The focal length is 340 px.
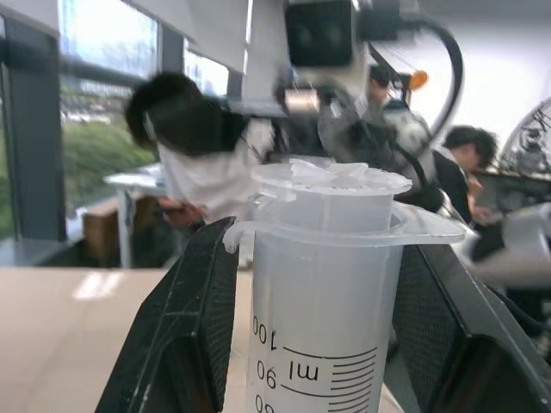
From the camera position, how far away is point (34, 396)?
1.100 feet

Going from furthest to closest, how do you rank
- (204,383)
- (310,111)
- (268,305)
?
(310,111) > (268,305) > (204,383)

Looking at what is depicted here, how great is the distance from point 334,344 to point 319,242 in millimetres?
26

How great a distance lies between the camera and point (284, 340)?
83 millimetres

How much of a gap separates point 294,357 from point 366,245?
0.033 meters

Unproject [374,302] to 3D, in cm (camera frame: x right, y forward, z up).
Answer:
(2.4, 8.1, -2.3)

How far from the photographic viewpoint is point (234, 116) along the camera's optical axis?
18.0 centimetres

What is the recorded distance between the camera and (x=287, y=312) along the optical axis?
0.082 m

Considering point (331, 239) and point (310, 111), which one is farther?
point (310, 111)

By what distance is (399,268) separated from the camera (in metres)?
0.085

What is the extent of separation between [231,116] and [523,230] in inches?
11.54

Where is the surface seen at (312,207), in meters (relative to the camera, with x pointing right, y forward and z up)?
(0.009, 0.080, 0.000)

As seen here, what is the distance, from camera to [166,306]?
6.5 cm

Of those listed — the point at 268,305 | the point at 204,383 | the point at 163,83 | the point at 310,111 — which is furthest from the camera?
the point at 163,83

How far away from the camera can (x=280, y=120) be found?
172 mm

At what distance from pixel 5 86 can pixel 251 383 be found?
148.0 centimetres

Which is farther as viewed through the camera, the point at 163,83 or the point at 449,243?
the point at 163,83

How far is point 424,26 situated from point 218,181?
33.12 inches

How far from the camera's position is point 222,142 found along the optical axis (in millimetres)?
179

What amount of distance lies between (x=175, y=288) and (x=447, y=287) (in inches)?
2.14

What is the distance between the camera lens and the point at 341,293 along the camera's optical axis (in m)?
0.079

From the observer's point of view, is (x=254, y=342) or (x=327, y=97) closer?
(x=254, y=342)

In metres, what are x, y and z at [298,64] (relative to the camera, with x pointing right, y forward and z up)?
(0.013, 0.187, 0.079)
